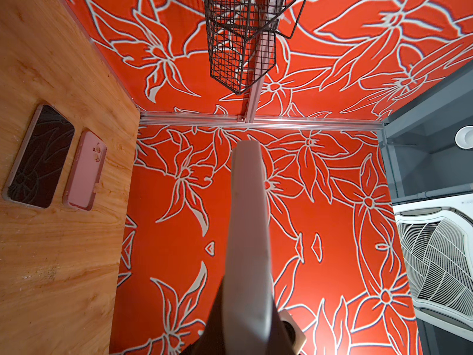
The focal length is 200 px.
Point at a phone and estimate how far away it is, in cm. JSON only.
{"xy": [32, 179], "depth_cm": 29.8}
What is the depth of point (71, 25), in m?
0.378
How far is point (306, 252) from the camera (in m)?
0.686
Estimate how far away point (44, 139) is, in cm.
31.5
